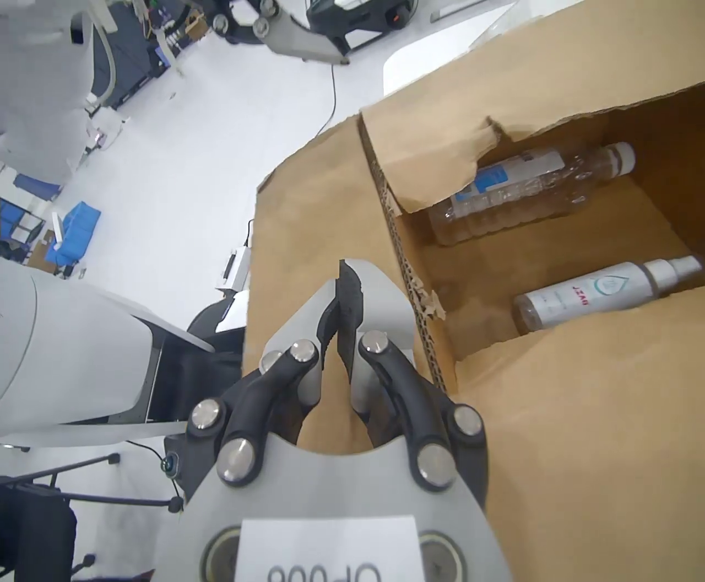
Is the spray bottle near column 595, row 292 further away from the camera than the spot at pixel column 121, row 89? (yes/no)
No.

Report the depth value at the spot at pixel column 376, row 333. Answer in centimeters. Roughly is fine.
9 centimeters.

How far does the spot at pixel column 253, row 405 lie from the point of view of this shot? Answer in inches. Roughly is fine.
3 inches.

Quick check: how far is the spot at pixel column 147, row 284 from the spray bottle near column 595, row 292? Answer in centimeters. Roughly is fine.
220 centimeters.

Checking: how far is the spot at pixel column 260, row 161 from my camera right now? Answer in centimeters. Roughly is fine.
172 centimeters.

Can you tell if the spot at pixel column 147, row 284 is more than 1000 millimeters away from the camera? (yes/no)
Yes.

